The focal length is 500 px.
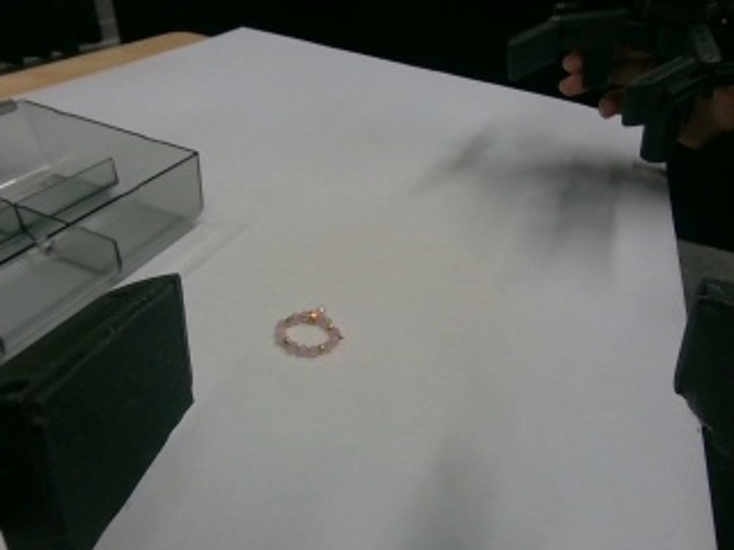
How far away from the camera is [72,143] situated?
291mm

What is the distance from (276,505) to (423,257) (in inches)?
6.26

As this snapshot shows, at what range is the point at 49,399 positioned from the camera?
0.059 m

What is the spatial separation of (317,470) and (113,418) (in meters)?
0.120

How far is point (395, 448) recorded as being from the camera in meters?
0.189

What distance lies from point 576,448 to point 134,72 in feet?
1.579

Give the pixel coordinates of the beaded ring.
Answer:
(308, 335)

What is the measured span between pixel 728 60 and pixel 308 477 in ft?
0.990

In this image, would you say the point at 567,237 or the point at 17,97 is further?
the point at 17,97

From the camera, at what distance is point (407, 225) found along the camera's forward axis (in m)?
0.309

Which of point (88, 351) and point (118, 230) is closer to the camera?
point (88, 351)

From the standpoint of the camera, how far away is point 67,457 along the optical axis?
6.3 cm

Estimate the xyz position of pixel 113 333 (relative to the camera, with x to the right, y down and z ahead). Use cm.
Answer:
(-3.6, 0.8, 7.1)

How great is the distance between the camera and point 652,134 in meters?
0.332

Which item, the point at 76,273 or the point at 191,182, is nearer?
the point at 76,273

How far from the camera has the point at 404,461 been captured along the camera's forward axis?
18.6 cm

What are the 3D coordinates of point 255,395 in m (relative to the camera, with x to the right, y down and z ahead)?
(-0.045, 0.049, 0.202)

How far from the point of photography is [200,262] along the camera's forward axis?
0.263m
